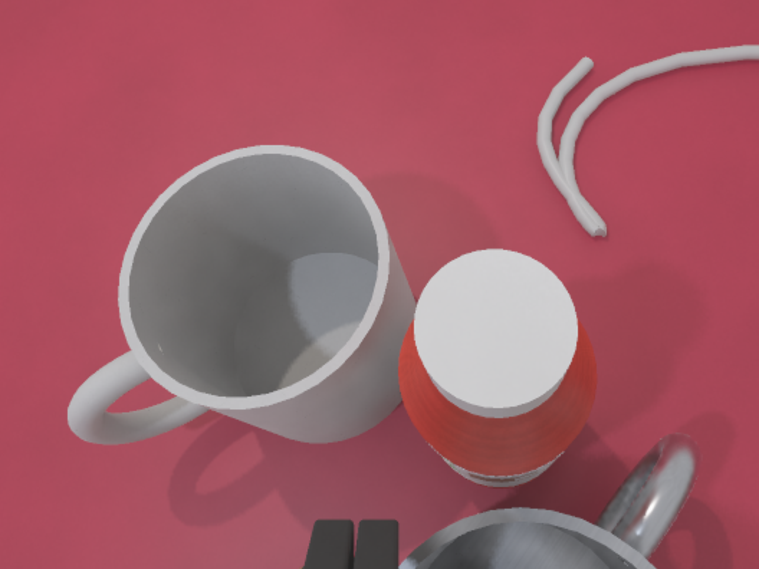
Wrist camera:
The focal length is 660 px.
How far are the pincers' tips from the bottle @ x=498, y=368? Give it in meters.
0.05 m

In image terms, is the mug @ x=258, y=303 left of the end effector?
yes

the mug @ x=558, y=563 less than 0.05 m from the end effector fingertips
no

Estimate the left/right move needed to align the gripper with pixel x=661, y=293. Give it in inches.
right by 4 in

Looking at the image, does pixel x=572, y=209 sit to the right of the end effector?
yes

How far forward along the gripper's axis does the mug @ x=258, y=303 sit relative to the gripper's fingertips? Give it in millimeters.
137 mm

